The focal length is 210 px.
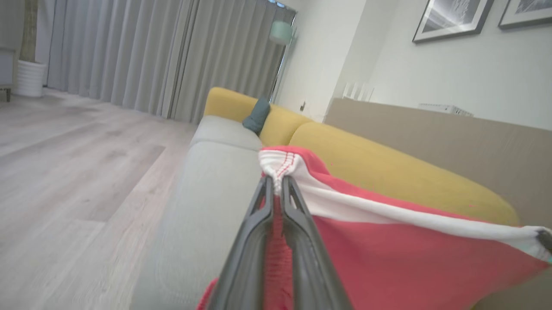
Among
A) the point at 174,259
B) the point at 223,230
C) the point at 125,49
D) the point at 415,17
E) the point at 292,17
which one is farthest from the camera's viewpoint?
the point at 292,17

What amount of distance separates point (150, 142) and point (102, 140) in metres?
0.385

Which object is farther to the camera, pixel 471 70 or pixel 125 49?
pixel 125 49

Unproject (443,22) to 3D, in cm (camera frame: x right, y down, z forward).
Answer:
(96.7, -82.6, 116.1)

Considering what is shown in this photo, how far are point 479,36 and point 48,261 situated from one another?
2.045 m

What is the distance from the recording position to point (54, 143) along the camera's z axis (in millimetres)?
1386

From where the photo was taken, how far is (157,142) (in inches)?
80.80

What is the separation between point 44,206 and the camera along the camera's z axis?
2.805 feet

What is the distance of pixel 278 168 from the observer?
4.22 inches

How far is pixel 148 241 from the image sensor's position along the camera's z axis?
0.874 m

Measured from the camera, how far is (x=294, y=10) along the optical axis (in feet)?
10.354

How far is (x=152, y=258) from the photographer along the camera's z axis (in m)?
0.450

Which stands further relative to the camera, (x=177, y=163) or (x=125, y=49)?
(x=125, y=49)

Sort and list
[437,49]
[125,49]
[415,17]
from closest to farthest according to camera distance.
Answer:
[437,49]
[415,17]
[125,49]

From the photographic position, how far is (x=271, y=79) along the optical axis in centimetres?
340.4

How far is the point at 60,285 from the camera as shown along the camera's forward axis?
23.57 inches

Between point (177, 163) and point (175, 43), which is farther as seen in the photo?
point (175, 43)

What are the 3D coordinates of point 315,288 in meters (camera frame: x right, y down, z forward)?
(0.010, 0.033, 0.056)

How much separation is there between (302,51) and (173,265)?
2732 millimetres

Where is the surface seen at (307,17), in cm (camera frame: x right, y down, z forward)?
(40.7, -188.9, 264.9)

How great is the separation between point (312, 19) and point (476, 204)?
271.5cm

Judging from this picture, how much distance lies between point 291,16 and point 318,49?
1543 mm

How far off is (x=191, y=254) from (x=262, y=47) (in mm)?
3412
